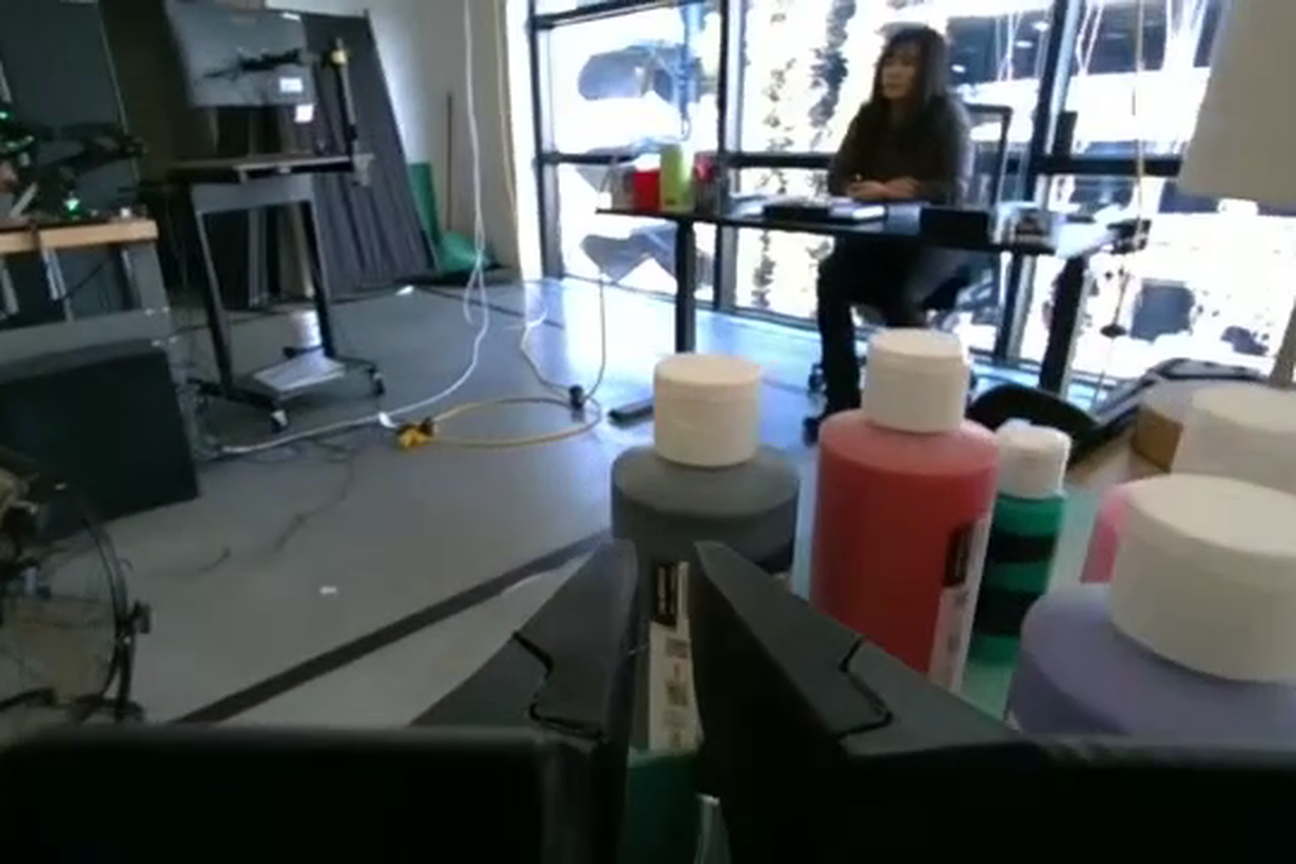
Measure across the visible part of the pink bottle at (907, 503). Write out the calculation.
Actual size: about 4.5 cm
Edge pixels: (820, 489), (990, 517)
Apparent size = sqrt((990 - 820)^2 + (517 - 489)^2) = 172 px
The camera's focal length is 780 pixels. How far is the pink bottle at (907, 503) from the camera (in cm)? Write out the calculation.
Depth = focal length * actual size / apparent size = 780 * 4.5 / 172 = 20.4 cm
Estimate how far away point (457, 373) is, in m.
3.536
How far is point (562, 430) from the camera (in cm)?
288.8
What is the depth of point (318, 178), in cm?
339.8
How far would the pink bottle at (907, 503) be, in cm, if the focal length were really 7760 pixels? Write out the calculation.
Depth = focal length * actual size / apparent size = 7760 * 4.5 / 172 = 203.0 cm
